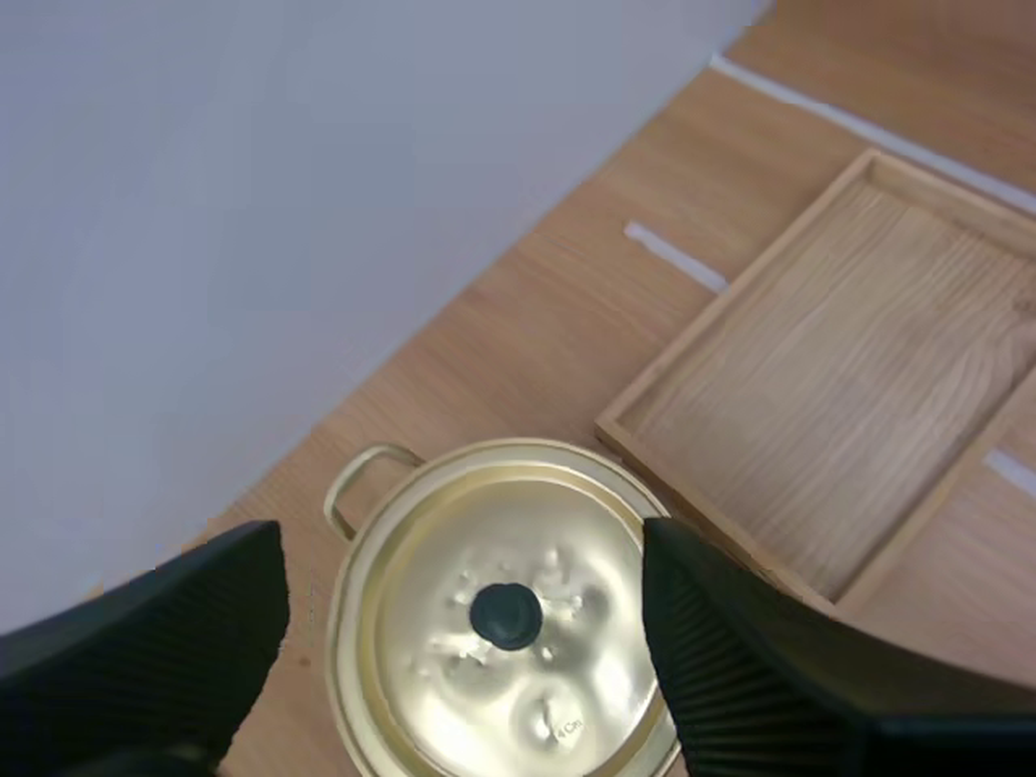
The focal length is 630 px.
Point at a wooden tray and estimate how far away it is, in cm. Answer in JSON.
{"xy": [815, 416], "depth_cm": 37.1}
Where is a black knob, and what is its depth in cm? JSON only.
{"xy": [505, 614], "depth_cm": 26.9}
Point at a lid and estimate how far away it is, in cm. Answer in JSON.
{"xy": [488, 654], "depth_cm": 28.6}
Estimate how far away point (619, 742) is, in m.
0.266
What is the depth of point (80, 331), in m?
0.268
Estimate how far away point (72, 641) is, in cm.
6.5
